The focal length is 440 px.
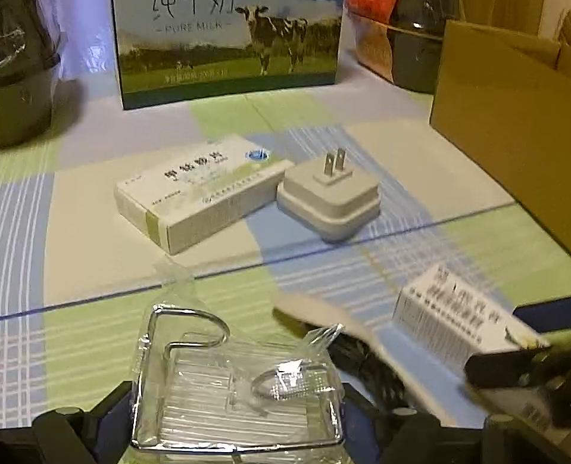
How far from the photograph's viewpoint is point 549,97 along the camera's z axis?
12.57 inches

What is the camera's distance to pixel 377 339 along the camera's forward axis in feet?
0.749

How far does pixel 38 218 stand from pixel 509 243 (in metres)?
0.384

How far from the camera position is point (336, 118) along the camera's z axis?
49.0cm

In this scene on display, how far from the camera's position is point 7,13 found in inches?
12.80

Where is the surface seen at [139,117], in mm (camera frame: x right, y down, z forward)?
(-159, -131, 464)

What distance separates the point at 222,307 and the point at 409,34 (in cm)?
45.5

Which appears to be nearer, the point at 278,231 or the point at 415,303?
the point at 415,303

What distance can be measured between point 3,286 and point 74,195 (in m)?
0.110

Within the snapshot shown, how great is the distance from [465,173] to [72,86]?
512 millimetres

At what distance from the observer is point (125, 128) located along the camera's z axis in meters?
0.443

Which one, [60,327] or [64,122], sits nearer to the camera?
[60,327]

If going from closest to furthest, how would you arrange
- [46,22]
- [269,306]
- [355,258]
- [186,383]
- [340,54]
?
[186,383] < [269,306] < [355,258] < [46,22] < [340,54]

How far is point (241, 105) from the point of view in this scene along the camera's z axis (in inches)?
19.68

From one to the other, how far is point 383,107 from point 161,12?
0.929 ft

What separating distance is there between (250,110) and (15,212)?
10.88 inches

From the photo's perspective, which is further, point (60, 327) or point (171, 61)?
point (171, 61)

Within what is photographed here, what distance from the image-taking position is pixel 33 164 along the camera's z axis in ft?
1.255

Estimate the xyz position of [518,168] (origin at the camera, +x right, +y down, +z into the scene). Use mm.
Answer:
(221, -65, 377)

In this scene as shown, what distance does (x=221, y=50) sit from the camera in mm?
484

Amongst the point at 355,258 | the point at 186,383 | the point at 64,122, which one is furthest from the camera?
the point at 64,122

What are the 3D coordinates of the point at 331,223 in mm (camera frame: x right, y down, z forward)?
(32, -6, 310)

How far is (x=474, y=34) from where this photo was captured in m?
0.386
